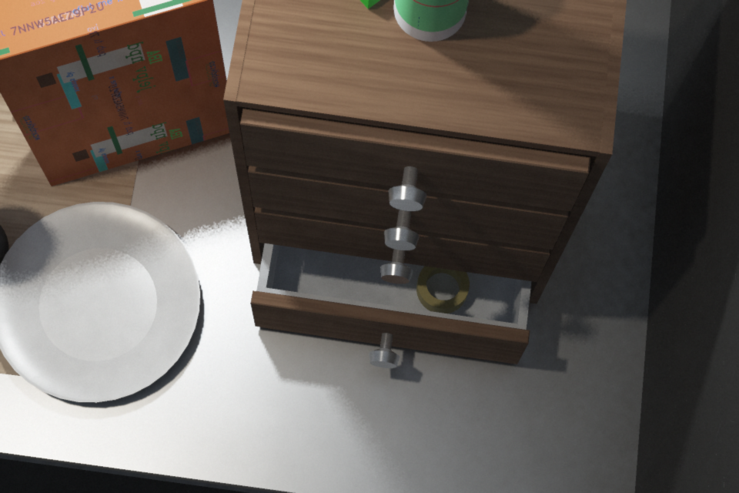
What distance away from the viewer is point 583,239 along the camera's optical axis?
1.347m

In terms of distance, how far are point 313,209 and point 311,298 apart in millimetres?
140

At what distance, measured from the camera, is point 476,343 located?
1248mm

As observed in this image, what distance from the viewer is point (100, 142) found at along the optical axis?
129.4cm

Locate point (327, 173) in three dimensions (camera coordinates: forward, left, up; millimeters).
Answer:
(1047, 31, 54)

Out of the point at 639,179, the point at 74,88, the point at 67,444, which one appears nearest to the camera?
the point at 74,88

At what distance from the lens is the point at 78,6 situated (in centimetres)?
110.9

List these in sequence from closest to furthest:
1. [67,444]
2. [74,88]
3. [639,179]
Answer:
[74,88], [67,444], [639,179]

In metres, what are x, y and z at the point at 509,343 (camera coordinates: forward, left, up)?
(1.232, -0.123, -0.086)

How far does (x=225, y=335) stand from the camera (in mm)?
1309

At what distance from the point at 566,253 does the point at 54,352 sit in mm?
490

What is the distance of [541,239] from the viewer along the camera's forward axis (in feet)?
3.672

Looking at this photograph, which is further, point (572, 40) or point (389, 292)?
point (389, 292)

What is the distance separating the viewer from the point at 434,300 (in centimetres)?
129.3

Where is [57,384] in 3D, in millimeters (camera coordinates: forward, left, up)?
(1274, 284, -126)

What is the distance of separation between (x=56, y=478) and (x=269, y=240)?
36.73 inches

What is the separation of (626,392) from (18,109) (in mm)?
602

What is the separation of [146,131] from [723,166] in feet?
1.735

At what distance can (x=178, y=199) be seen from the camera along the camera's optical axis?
1.350 meters

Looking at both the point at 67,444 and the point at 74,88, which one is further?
the point at 67,444

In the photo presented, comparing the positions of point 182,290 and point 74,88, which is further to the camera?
point 182,290

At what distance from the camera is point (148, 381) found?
4.181 feet

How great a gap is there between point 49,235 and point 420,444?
39.9 cm
